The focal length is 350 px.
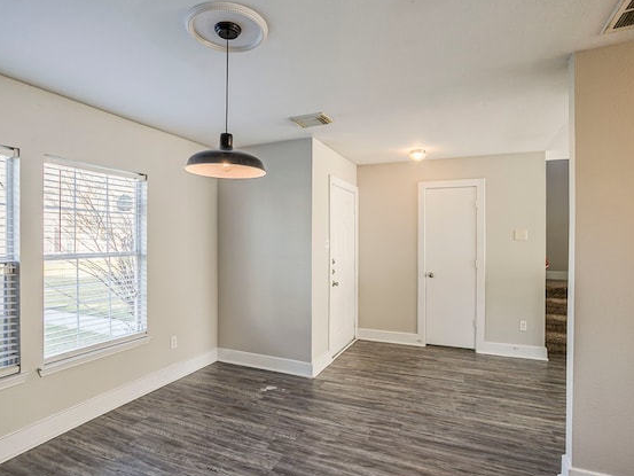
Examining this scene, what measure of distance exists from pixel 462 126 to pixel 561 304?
293 centimetres

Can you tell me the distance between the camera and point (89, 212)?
2915 millimetres

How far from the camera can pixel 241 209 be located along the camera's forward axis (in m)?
4.15

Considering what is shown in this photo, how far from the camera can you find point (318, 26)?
1.80 m

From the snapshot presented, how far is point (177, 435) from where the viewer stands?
2.62 meters

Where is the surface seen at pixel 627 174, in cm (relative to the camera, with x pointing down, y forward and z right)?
(-34, 197, 168)

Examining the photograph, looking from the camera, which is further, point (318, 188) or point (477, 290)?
point (477, 290)

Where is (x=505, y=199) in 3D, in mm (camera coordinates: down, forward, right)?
(-497, 4601, 2396)

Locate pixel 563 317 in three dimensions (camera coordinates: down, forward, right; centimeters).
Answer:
(101, 462, 315)

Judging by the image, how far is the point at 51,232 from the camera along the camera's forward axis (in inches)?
103

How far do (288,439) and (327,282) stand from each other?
1.87 m

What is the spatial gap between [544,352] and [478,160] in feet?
8.28

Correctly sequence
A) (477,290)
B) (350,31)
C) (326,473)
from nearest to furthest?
1. (350,31)
2. (326,473)
3. (477,290)

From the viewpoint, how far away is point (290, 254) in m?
3.89

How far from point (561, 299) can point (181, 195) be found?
4939 millimetres

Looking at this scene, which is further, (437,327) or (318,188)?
(437,327)

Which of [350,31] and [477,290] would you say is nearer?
[350,31]

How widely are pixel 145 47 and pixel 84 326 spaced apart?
7.24 ft

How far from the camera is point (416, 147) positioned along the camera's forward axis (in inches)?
165

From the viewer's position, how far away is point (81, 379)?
9.13 feet

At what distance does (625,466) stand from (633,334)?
0.72 meters

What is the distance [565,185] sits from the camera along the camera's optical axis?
584 centimetres

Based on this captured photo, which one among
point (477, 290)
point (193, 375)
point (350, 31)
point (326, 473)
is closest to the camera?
point (350, 31)
